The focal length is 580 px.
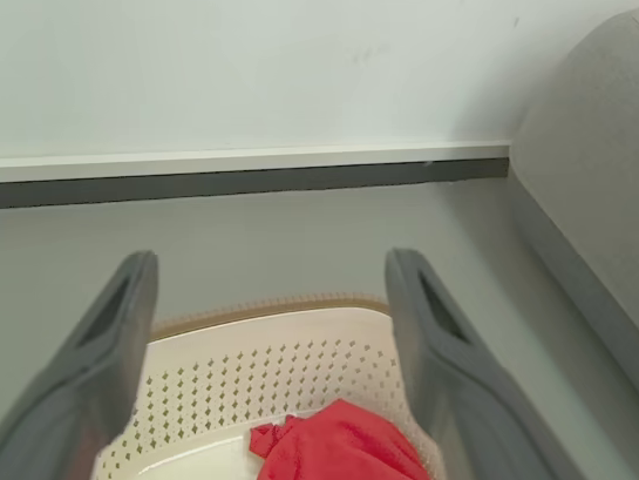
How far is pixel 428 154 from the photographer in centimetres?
80.8

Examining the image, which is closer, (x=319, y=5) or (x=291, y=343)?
(x=291, y=343)

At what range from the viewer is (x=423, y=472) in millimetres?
435

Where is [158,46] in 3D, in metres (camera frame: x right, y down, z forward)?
(-0.161, -0.193, 0.557)

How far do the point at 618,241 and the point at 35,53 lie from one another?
1.919 feet

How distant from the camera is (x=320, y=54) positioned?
25.10 inches

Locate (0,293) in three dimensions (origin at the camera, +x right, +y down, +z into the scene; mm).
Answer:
(-309, 54, 534)

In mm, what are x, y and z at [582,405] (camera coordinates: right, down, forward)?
(261, 166, 611)

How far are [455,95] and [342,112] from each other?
159mm

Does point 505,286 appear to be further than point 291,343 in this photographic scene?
Yes

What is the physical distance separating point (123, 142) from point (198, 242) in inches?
5.49

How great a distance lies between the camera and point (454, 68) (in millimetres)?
727

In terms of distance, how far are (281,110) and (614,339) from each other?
426mm

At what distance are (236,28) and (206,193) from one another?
8.47 inches

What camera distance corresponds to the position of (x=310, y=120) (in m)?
0.699

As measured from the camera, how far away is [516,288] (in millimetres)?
716

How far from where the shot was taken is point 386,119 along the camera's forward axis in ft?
2.441

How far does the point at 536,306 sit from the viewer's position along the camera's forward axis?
69.9 cm

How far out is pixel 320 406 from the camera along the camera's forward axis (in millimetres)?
515

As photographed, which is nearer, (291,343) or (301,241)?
(291,343)

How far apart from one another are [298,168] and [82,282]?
12.15 inches
